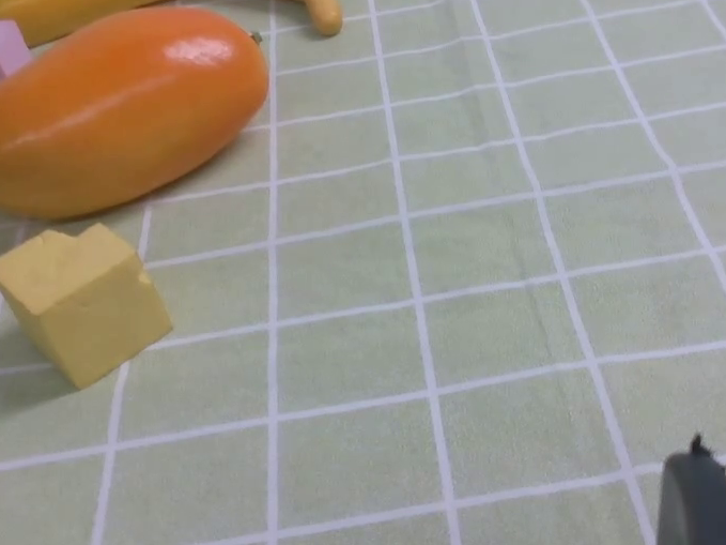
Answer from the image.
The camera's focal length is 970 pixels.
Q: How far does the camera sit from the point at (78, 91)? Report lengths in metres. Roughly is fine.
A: 0.35 metres.
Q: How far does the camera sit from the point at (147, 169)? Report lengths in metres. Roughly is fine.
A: 0.36 metres.
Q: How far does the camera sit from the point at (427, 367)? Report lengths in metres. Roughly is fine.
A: 0.29 metres.
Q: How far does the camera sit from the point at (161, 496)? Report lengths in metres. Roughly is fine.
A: 0.28 metres.
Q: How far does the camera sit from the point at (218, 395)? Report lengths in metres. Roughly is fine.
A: 0.30 metres.
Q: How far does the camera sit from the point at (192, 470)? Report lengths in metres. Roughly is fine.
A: 0.28 metres.
